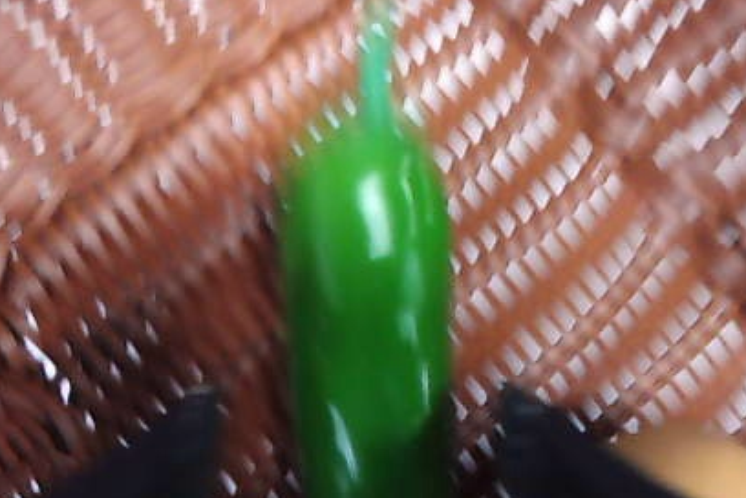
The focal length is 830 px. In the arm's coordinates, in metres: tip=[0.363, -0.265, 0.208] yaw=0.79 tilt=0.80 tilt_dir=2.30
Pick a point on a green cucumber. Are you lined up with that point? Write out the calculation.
Green cucumber: at (364, 335)
Where the gripper would land, going straight down: (345, 485)
Gap right in the image ≈ 0.004 m
Gap up in the image ≈ 0.031 m
Image right, in the arm's axes = (cos(yaw), sin(yaw)) = (cos(0.79), sin(0.79)) = (0.704, 0.710)
Image up, in the arm's axes = (-sin(yaw), cos(yaw)) = (-0.710, 0.704)
Move = gap right × image right + gap up × image up = 0.004 × (0.704, 0.710) + 0.031 × (-0.710, 0.704) = (-0.019, 0.025) m
New position = tip + move = (0.363, -0.265) + (-0.019, 0.025) = (0.344, -0.240) m
Distance to move = √((-0.019)² + 0.025²) = 0.031 m
Lined up (within 0.02 m)? 0.031 ≥ 0.02, so no
